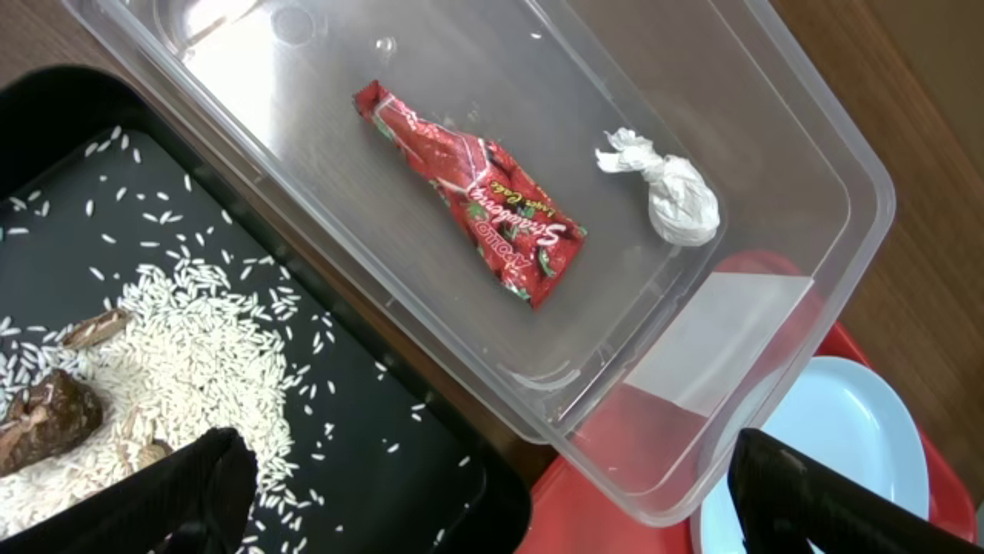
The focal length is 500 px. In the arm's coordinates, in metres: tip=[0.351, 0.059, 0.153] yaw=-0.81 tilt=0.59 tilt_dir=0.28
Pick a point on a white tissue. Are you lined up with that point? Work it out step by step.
White tissue: at (684, 217)
Going straight down, the gripper lands at: (395, 365)
Error right in the picture ≈ 0.149 m
Error up in the picture ≈ 0.079 m
Picture right, in the arm's axes = (cos(yaw), sin(yaw)) = (cos(-0.81), sin(-0.81)) = (0.689, -0.724)
Picture up, in the arm's axes = (-sin(yaw), cos(yaw)) = (0.724, 0.689)
Move = error right × picture right + error up × picture up = 0.149 × (0.689, -0.724) + 0.079 × (0.724, 0.689) = (0.160, -0.053) m
Goal = tip + move = (0.351, 0.059) + (0.160, -0.053) = (0.511, 0.006) m
Length of the move = √(0.160² + (-0.053)²) = 0.169 m
Lined up (within 0.02 m)? 0.169 ≥ 0.02, so no
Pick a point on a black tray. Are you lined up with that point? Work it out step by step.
Black tray: at (402, 494)
Going straight down, the gripper lands at: (395, 365)
Error right in the picture ≈ 0.005 m
Error up in the picture ≈ -0.064 m
Picture right, in the arm's axes = (cos(yaw), sin(yaw)) = (cos(-0.81), sin(-0.81)) = (0.689, -0.724)
Picture up, in the arm's axes = (-sin(yaw), cos(yaw)) = (0.724, 0.689)
Move = error right × picture right + error up × picture up = 0.005 × (0.689, -0.724) + (-0.064) × (0.724, 0.689) = (-0.043, -0.048) m
Goal = tip + move = (0.351, 0.059) + (-0.043, -0.048) = (0.308, 0.011) m
Length of the move = √((-0.043)² + (-0.048)²) = 0.064 m
Lined up (within 0.02 m)? 0.064 ≥ 0.02, so no
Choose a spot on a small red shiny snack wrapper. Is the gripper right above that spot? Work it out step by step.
Small red shiny snack wrapper: at (528, 237)
Going straight down, the gripper lands at: (395, 365)
Error right in the picture ≈ 0.066 m
Error up in the picture ≈ 0.066 m
Picture right, in the arm's axes = (cos(yaw), sin(yaw)) = (cos(-0.81), sin(-0.81)) = (0.689, -0.724)
Picture up, in the arm's axes = (-sin(yaw), cos(yaw)) = (0.724, 0.689)
Move = error right × picture right + error up × picture up = 0.066 × (0.689, -0.724) + 0.066 × (0.724, 0.689) = (0.093, -0.002) m
Goal = tip + move = (0.351, 0.059) + (0.093, -0.002) = (0.444, 0.057) m
Length of the move = √(0.093² + (-0.002)²) = 0.093 m
Lined up (within 0.02 m)? 0.093 ≥ 0.02, so no
